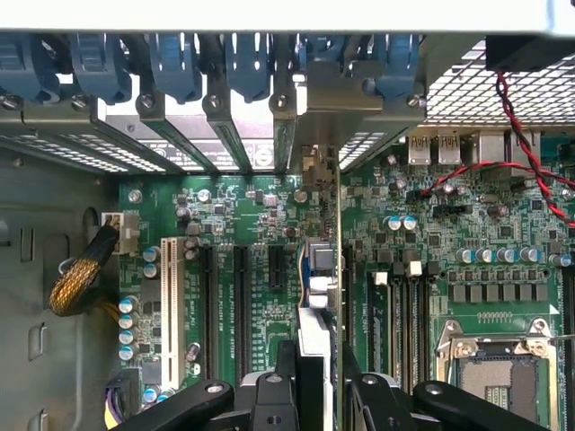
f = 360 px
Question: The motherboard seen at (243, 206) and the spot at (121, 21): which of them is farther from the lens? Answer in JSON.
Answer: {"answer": "motherboard seen at (243, 206)"}

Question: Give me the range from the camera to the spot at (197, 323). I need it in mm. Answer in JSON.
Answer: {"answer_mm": 215}

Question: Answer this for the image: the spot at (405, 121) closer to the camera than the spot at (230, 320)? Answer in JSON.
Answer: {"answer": true}

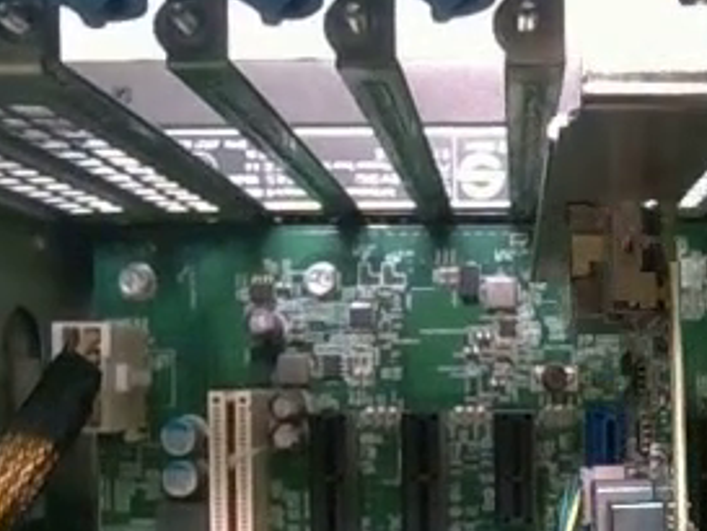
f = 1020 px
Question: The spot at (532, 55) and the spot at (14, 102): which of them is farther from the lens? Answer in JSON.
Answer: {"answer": "spot at (14, 102)"}

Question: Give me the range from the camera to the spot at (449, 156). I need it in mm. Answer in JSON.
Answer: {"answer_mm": 185}

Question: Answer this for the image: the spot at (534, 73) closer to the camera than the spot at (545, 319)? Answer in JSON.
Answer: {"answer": true}

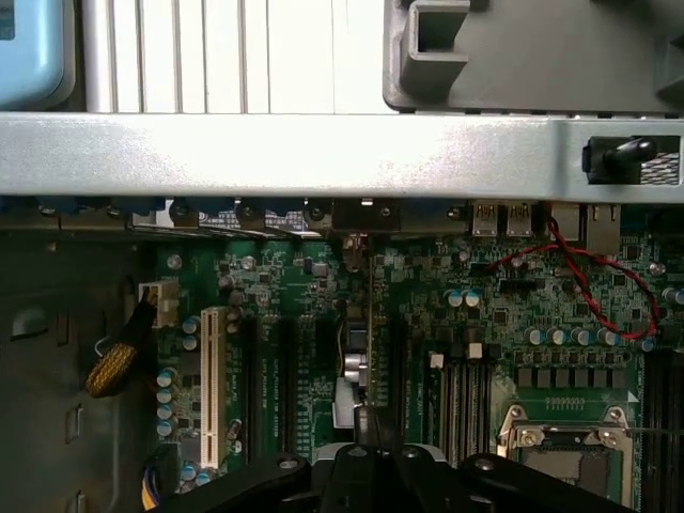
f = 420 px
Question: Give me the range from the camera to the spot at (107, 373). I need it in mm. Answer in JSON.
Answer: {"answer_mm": 170}

